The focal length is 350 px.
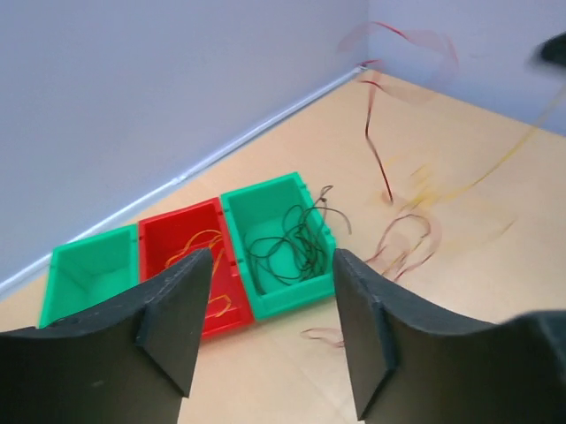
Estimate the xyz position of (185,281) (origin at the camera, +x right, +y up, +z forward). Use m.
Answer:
(-0.032, -0.021, 0.110)

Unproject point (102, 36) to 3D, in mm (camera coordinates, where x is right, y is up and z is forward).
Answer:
(-249, 245, 464)

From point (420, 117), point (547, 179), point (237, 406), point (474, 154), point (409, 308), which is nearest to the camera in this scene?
point (409, 308)

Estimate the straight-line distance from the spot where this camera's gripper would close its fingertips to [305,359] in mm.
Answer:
305

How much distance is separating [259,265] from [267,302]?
0.292 feet

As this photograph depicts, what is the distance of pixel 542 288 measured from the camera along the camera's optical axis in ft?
1.41

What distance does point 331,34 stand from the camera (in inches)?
29.11

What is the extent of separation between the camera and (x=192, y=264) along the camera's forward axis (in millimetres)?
121

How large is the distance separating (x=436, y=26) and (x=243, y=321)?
67.5 cm

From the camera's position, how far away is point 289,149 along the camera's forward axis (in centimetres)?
67.4

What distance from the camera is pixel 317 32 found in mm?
713

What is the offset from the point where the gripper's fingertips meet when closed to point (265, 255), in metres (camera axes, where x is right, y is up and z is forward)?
(-0.023, -0.041, 0.362)

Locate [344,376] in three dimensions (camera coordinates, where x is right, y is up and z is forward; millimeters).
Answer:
(67, -183, 393)

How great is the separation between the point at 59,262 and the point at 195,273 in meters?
0.43

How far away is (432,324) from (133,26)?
1.845 feet

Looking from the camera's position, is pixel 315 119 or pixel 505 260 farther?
pixel 315 119

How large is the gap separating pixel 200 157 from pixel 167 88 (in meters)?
0.15

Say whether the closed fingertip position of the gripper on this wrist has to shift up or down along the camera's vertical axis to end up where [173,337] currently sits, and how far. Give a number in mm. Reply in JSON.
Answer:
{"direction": "down", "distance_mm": 18}

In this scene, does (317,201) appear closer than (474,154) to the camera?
Yes

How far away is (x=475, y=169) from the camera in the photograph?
57.5 cm

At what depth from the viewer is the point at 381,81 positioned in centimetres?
79.2

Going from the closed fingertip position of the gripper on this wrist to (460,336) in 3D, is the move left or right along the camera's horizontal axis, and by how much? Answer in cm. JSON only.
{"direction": "right", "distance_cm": 2.8}

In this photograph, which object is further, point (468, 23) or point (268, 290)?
point (468, 23)

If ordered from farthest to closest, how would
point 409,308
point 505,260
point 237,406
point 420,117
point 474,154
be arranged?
point 420,117
point 474,154
point 505,260
point 237,406
point 409,308

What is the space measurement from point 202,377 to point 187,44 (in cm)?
49.1

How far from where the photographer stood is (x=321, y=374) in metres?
0.40

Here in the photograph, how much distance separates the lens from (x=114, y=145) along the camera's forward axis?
1.827ft
